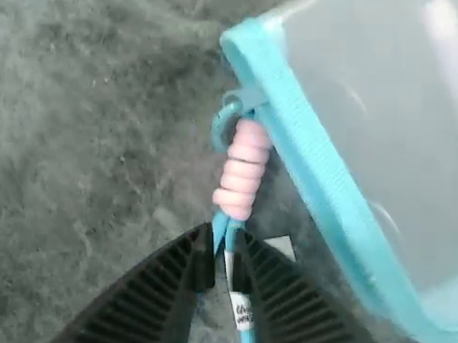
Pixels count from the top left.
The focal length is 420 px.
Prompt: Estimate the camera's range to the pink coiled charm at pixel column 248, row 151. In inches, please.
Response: The camera is 5.5 inches from the pink coiled charm at pixel column 248, row 151.

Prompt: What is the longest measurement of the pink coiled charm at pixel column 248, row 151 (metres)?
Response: I make the pink coiled charm at pixel column 248, row 151 about 0.033 metres.

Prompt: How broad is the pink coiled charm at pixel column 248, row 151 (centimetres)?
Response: roughly 1.3 centimetres

